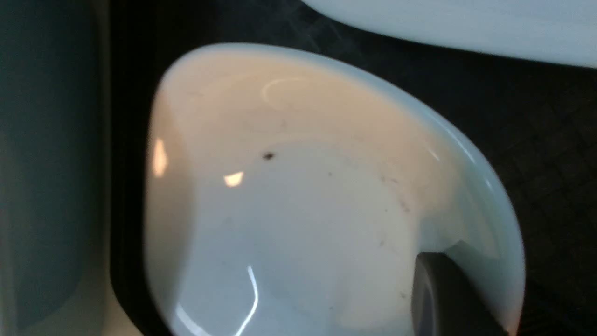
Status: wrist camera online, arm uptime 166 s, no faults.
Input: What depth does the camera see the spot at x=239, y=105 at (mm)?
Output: 137 millimetres, roughly.
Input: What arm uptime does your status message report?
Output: The reported arm uptime is 166 s.
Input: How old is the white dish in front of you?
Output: Can't tell from a photo.
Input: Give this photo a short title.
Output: White Dish with Dark Specks
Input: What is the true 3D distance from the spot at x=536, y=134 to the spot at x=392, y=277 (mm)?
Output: The distance is about 63 millimetres.
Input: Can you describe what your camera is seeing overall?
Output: A glossy white dish with a few dark specks fills most of the view, resting on a dark, textured surface. Part of another white object shows at the top right, and a dull blue-green shape runs down the left side. A dark object, possibly part of the gripper, reaches in at the bottom right.
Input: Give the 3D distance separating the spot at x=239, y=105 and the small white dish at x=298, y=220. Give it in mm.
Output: Approximately 44 millimetres.
